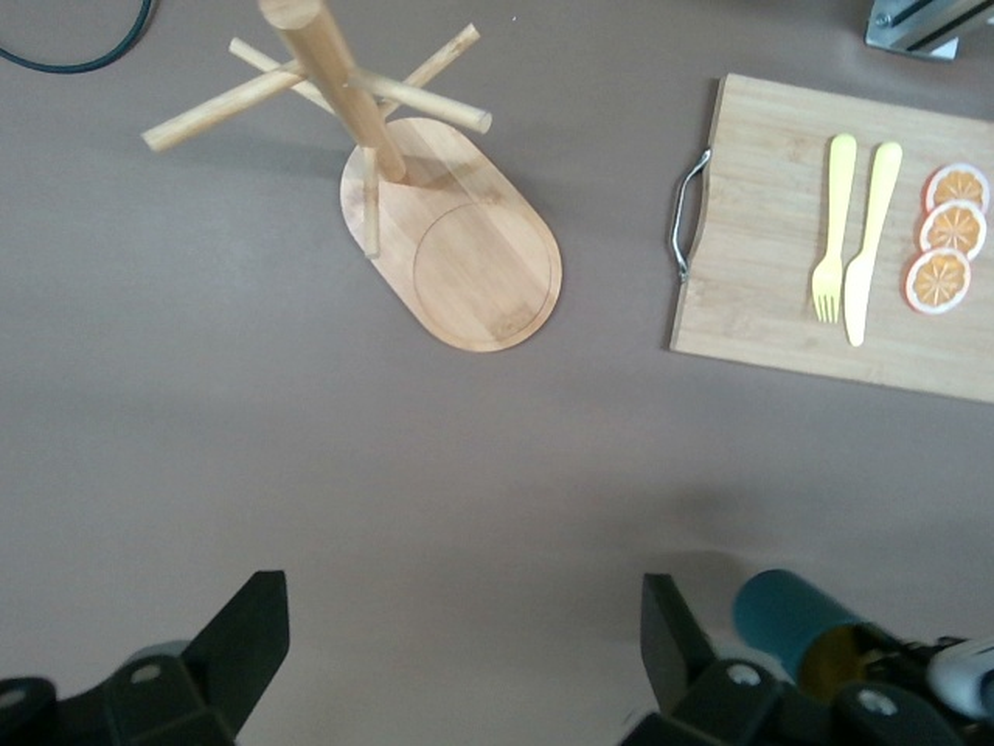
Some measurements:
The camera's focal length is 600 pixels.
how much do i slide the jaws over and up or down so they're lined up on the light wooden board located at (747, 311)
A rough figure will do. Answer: Right 226mm, then up 90mm.
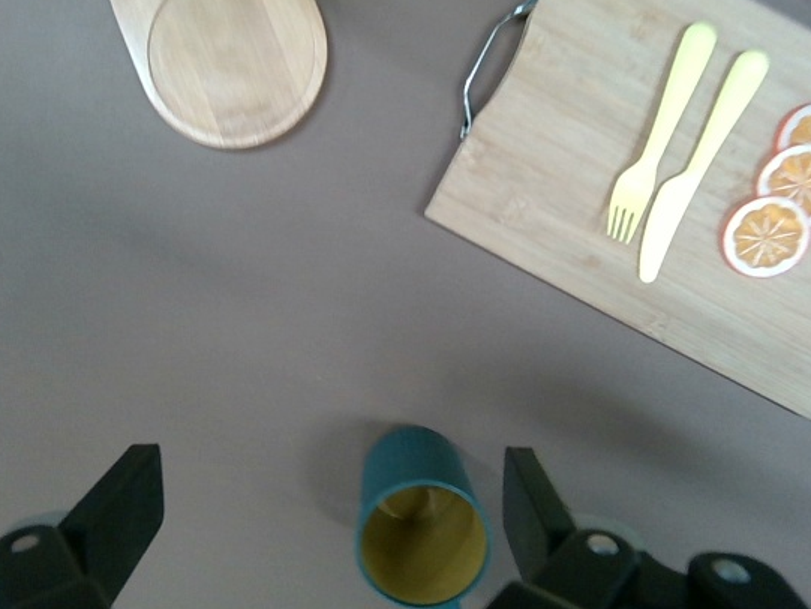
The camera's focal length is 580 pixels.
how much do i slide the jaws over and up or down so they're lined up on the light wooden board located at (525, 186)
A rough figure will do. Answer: Right 121mm, then up 92mm.
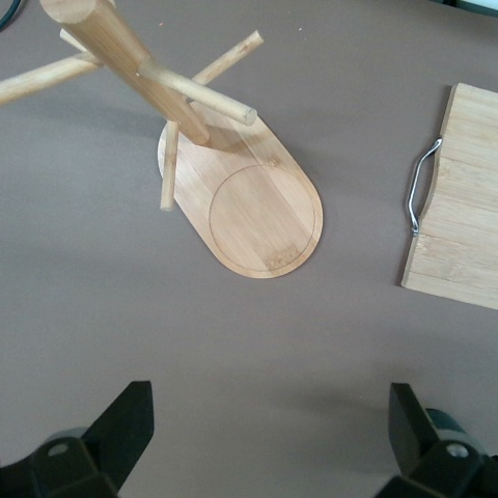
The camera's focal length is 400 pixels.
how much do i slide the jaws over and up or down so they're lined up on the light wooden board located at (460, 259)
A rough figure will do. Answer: Right 200mm, then up 28mm.
